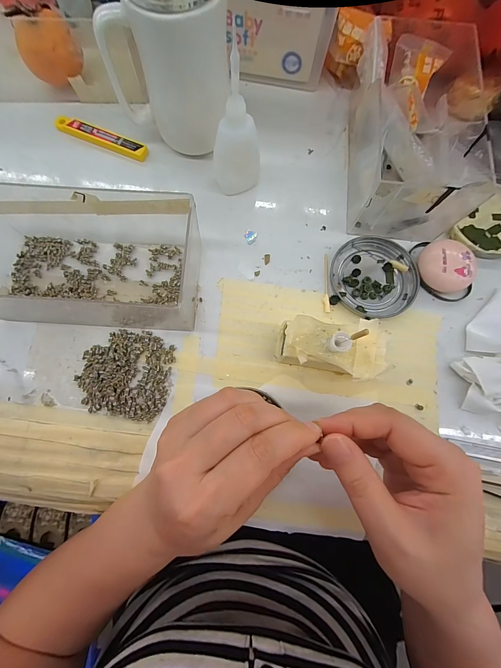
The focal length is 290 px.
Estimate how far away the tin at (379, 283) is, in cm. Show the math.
Endpoints: (328, 278), (420, 279)
Physical size ≈ 8.5 cm
Apparent size = sqrt((420 - 328)^2 + (279 - 278)^2) = 92 px
Depth = focal length * physical size / apparent size = 290 * 8.5 / 92 = 26.8 cm
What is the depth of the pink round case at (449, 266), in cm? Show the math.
Endpoints: (417, 266), (475, 266)
Physical size ≈ 5.3 cm
Apparent size = 475 - 417 = 58 px
Depth = focal length * physical size / apparent size = 290 * 5.3 / 58 = 26.5 cm
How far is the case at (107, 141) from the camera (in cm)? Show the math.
Endpoints: (55, 120), (147, 155)
Physical size ≈ 10.3 cm
Apparent size = sqrt((147 - 55)^2 + (155 - 120)^2) = 98 px
Depth = focal length * physical size / apparent size = 290 * 10.3 / 98 = 30.5 cm
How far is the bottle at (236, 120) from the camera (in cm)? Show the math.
Endpoints: (233, 23), (233, 195)
Physical size ≈ 14.6 cm
Apparent size = 195 - 23 = 172 px
Depth = focal length * physical size / apparent size = 290 * 14.6 / 172 = 24.6 cm
